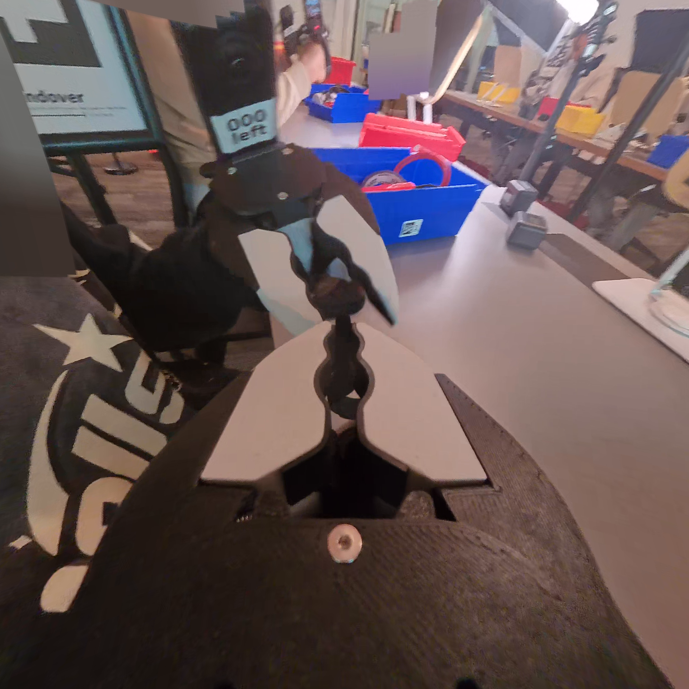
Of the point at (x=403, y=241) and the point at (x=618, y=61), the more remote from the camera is the point at (x=618, y=61).
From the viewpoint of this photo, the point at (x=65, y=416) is 19 cm away.
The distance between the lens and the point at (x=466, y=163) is 294 cm.
